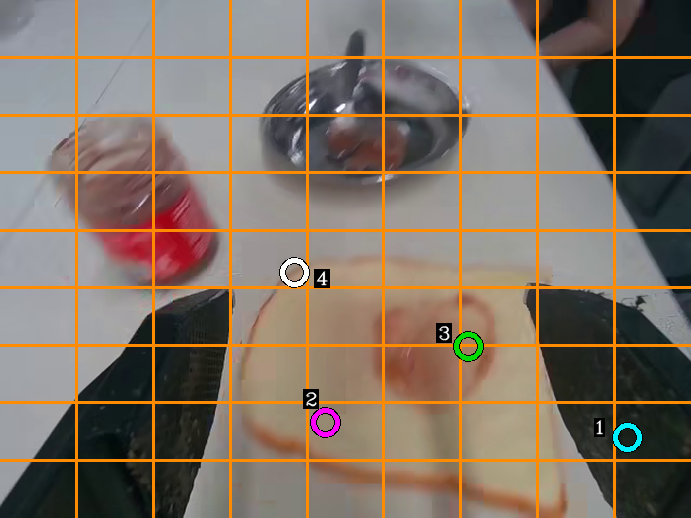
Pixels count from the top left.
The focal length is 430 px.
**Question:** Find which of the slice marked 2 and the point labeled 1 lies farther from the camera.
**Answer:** Farther: the slice marked 2

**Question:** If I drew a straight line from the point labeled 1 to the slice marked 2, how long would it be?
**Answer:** roughly 130 millimeters

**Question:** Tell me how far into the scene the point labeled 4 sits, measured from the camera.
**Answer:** Roughly 237 millimeters.

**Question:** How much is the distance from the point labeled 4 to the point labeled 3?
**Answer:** Close to 101 millimeters.

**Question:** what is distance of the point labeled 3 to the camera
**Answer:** I'd estimate 189 millimeters.

